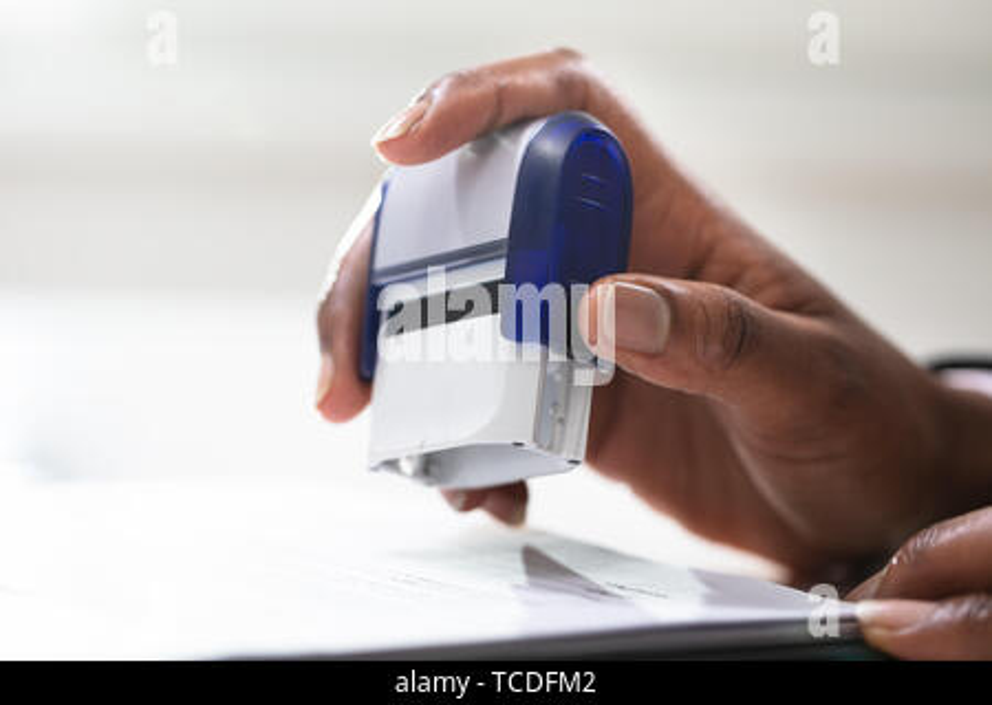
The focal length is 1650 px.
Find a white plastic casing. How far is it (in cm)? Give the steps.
Position in the image: (466, 380)
Edges: (448, 155), (483, 485)
Size in the image = sqrt((483 - 448)**2 + (485 - 155)**2) = 332 px
Physical size ~ 7.5 cm
Distance from the camera = focal length * physical size / size in the image = 1650 * 7.5 / 332 = 37.3 cm
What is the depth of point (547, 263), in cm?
34.0
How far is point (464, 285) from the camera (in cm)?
36.5
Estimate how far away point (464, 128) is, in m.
0.389
